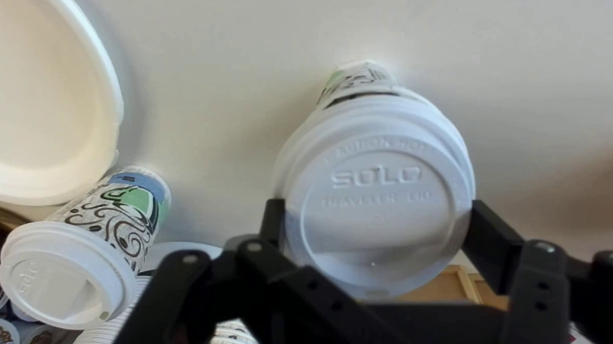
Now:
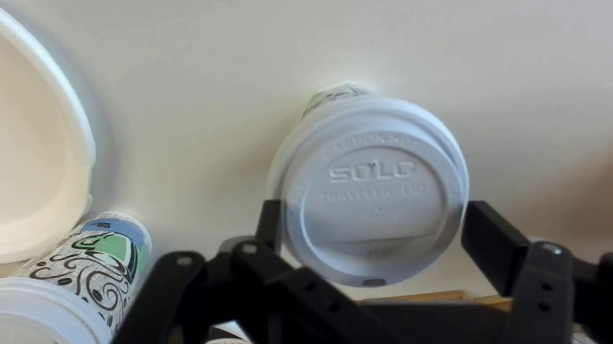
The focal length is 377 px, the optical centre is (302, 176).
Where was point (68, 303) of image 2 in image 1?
[98, 247]
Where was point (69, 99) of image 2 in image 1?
[101, 59]
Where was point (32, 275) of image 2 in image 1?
[66, 220]
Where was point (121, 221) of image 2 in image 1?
[144, 176]
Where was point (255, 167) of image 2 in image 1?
[272, 135]
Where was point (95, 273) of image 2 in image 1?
[122, 223]
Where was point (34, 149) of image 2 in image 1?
[66, 102]
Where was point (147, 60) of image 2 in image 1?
[175, 25]
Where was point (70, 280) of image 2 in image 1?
[100, 228]
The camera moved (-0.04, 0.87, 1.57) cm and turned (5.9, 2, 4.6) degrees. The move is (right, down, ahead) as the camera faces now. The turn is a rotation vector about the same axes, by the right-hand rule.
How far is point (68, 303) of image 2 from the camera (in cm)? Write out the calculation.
In image 1: (98, 247)
Lens distortion: small
Corrected for the turn = (98, 247) rotated by (-5.9, -2, -4.6) degrees = (83, 308)
Disparity in x = 83 − 68 = 15 px
Pixels from centre = 83 − 302 = -219 px
Depth = (focal length × move right − pixels from centre × move ahead) / disparity = (377 × (-0.04) − (-219) × 1.57) / 15 = (-15.08 − (-343.83)) / 15 = 328.75 / 15 = 21.9 cm
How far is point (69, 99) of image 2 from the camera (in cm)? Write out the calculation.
In image 1: (101, 59)
Lens distortion: small
Corrected for the turn = (101, 59) rotated by (-5.9, -2, -4.6) degrees = (82, 115)
Disparity in y = 115 − 99 = 16 px
Pixels from centre = 115 − 176 = -61 px
Depth = (focal length × move down − pixels from centre × move ahead) / disparity = (377 × 0.87 − (-61) × 1.57) / 16 = (327.99 − (-95.77)) / 16 = 423.76 / 16 = 26.5 cm
